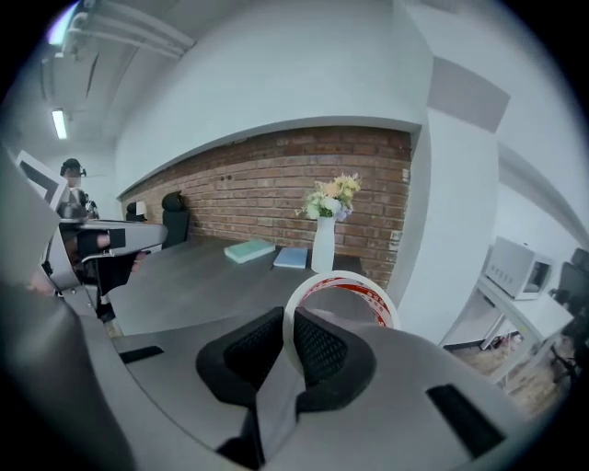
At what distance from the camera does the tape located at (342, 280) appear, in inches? Maybe 4.7 in.
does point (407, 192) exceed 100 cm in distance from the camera No.
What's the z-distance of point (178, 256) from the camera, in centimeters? About 64.1 cm from the camera.
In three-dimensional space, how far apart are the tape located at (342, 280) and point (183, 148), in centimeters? About 123.2 cm apart.
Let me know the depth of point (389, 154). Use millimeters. Roughly 511 mm.
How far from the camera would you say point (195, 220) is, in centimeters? 104.2 cm.
